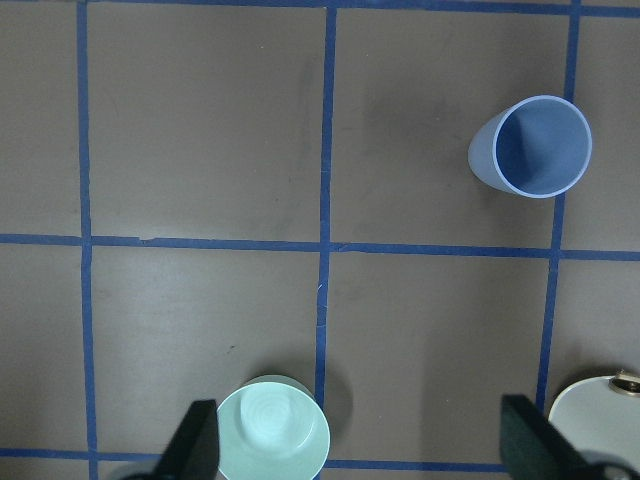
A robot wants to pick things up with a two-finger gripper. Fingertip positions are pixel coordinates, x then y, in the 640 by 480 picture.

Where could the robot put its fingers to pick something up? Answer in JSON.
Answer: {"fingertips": [[522, 94], [533, 202]]}

